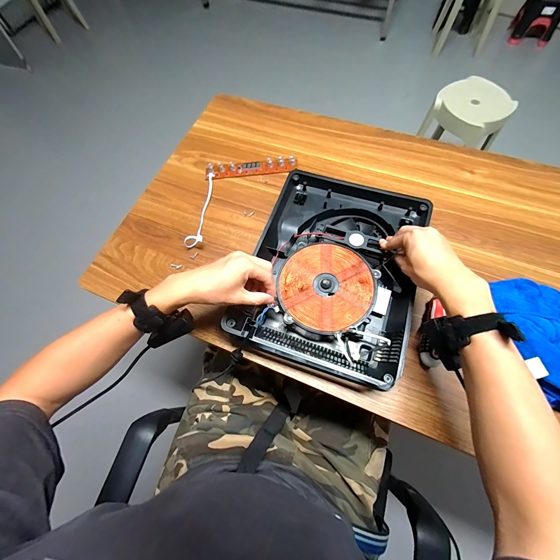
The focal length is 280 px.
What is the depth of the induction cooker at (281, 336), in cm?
49.9
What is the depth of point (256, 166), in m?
0.641
